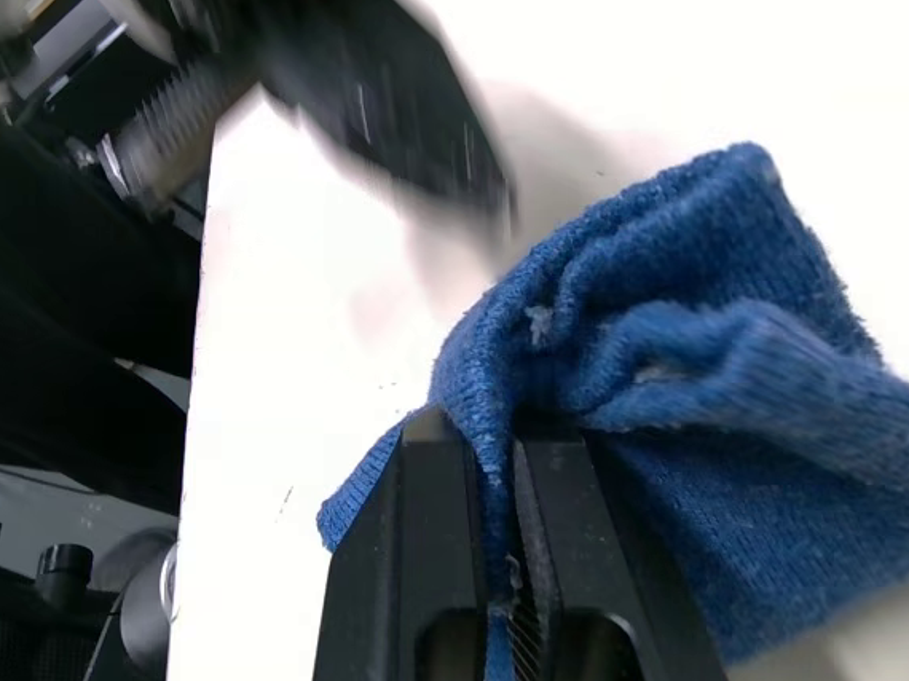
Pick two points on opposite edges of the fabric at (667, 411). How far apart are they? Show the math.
True size ≈ 6.3 cm
Opposite edges: (569, 224), (786, 638)
Size in the image = √((786 - 569)² + (638 - 224)²) = 467 px
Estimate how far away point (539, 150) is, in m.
0.193
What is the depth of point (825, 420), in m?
0.066
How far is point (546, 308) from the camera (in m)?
0.083
